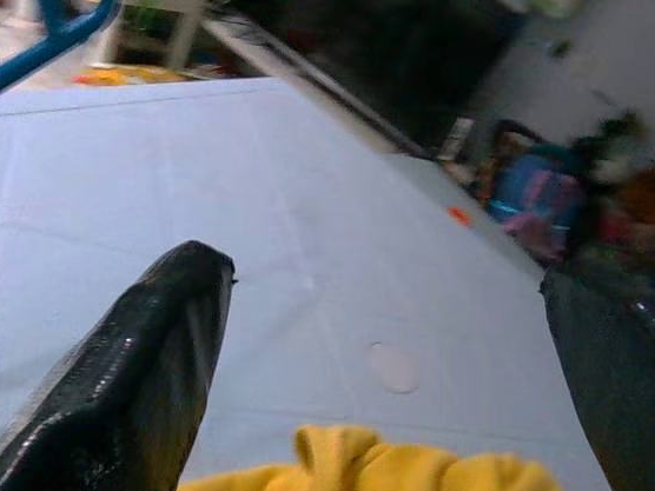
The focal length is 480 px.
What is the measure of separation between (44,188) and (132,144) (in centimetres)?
10.1

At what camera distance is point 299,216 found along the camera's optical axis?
0.46 m

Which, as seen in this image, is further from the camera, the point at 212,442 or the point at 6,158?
the point at 6,158

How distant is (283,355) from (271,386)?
1.14 inches

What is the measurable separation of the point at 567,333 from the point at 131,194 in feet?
1.09

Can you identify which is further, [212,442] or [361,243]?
[361,243]

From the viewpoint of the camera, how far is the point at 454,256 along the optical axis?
0.59 meters

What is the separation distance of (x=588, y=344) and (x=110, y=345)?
0.253 feet

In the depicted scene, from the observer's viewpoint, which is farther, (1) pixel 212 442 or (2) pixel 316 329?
(2) pixel 316 329

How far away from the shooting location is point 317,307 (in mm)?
378

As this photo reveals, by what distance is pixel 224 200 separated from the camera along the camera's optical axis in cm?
41.7

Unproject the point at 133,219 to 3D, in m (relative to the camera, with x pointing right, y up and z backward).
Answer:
(-0.135, 0.018, -0.340)

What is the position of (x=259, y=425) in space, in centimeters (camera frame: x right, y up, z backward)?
(-3.8, -10.2, -27.1)

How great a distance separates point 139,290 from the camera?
0.07m

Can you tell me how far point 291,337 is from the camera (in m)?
0.34

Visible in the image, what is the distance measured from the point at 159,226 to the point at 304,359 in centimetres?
14.1

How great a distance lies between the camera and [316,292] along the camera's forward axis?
39.1 centimetres

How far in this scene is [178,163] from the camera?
420mm

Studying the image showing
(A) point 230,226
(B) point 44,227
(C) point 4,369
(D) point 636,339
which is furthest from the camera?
(A) point 230,226

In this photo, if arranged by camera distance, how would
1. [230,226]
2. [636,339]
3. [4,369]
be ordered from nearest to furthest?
1. [636,339]
2. [4,369]
3. [230,226]

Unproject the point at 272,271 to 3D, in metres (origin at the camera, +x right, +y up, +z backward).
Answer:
(-0.043, -0.021, -0.381)

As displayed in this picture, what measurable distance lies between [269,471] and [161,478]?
0.623ft

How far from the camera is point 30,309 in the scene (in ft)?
0.83
